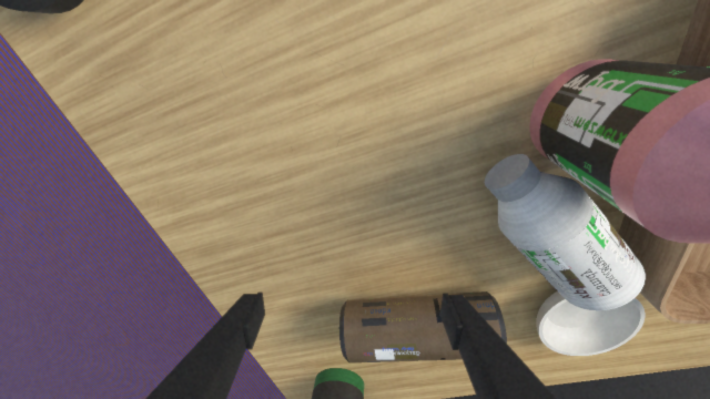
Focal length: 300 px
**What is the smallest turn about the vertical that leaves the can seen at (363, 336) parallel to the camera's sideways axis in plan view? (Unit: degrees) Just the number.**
9

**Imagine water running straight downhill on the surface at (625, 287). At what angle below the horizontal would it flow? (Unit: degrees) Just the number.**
17

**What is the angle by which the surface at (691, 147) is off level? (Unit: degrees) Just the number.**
53

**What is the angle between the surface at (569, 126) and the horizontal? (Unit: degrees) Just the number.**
90

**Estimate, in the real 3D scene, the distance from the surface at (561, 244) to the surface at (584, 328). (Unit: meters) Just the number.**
0.161

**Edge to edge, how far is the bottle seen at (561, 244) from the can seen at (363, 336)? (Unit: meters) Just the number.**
0.042

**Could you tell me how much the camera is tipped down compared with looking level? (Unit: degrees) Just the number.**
62

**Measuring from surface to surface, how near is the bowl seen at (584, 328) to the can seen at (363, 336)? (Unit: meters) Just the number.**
0.036

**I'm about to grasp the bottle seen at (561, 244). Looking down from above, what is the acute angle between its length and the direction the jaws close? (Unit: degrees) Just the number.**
44

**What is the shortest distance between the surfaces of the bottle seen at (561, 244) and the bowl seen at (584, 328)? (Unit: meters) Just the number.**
0.012

